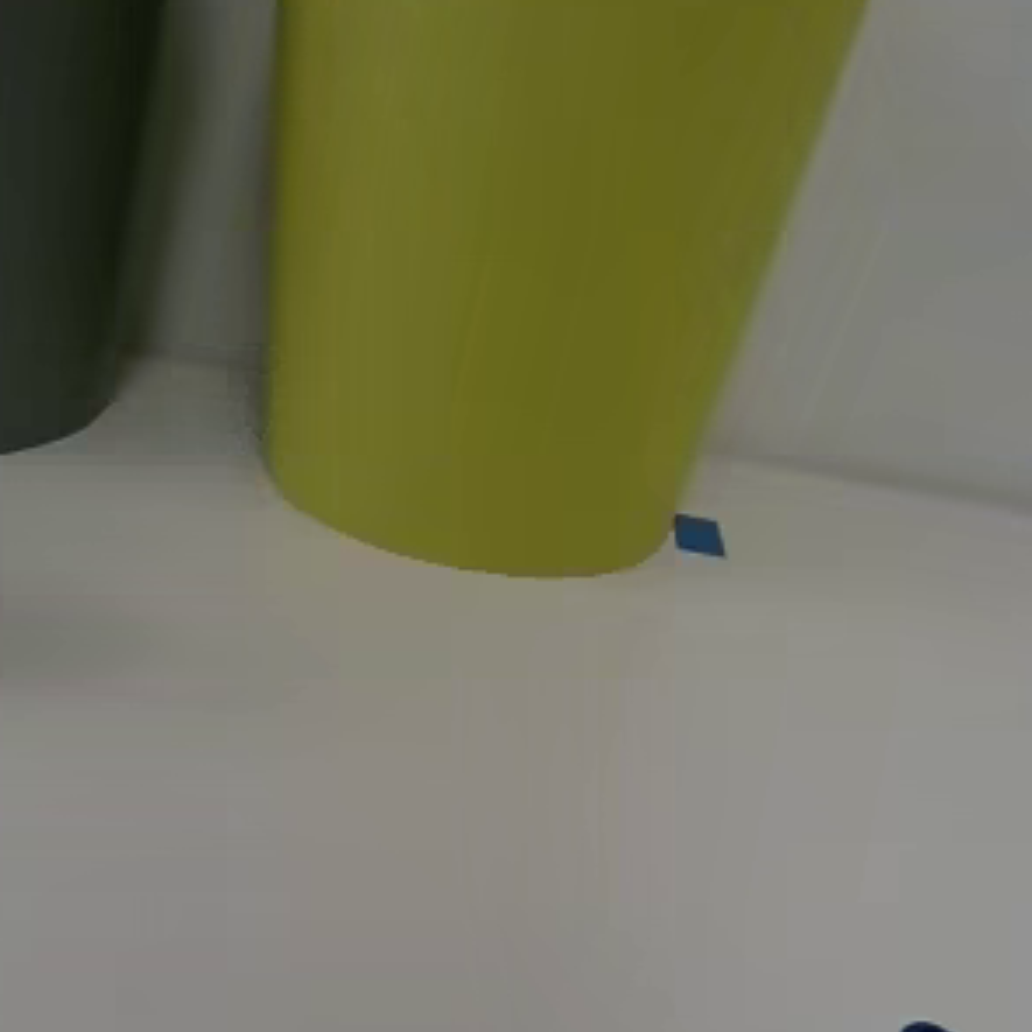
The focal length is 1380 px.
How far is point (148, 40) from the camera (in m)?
0.464
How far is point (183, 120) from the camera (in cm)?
56.5
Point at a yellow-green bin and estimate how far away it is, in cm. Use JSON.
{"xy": [543, 113], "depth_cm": 38.4}
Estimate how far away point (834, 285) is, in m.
0.586
